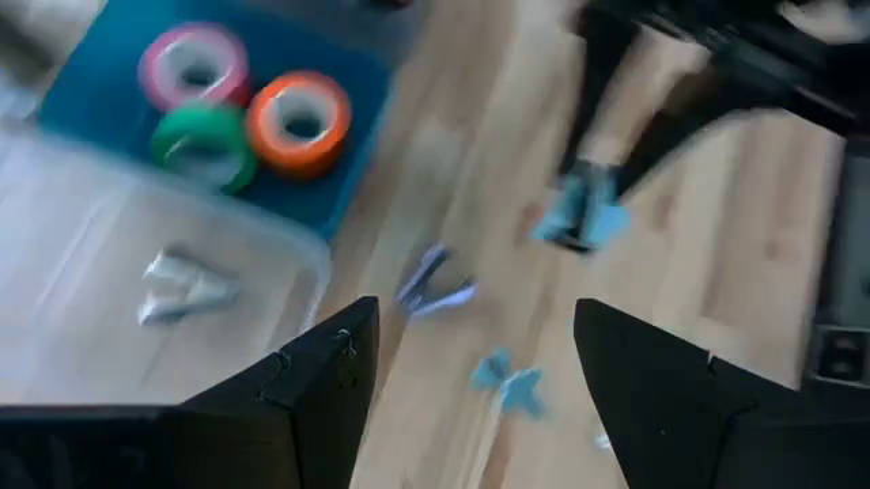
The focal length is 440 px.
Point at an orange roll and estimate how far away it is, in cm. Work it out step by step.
Pixel: (301, 107)
Edge pixels: (279, 173), (315, 74)
Apparent span = √((315 - 279)² + (173 - 74)²) = 105 px
Real span ≈ 7.1 cm
Distance = focal length × real span / apparent span = 440 × 7.1 / 105 = 29.8 cm
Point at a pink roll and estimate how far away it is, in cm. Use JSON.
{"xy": [195, 60], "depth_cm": 29.5}
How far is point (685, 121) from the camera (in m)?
0.173
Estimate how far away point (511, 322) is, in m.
0.337
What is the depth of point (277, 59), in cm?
31.6
